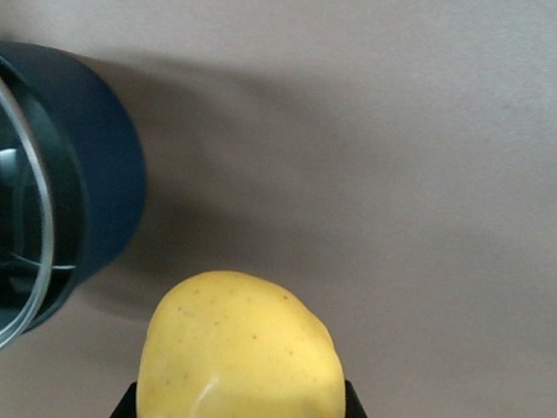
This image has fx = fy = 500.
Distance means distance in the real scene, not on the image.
the point at (422, 386) to the point at (524, 319) dist: 7.8 cm.
Euclidean the point at (551, 321)–the point at (374, 269): 11.0 cm.
real distance the point at (190, 216) to the point at (47, 173): 11.5 cm.
the point at (524, 319) depth (from camera): 29.7 cm.
camera depth of the point at (259, 353): 13.2 cm.
the point at (374, 269) depth (from camera): 30.6 cm.
viewer distance to the point at (190, 216): 31.9 cm.
the point at (422, 386) distance from lens: 32.0 cm.
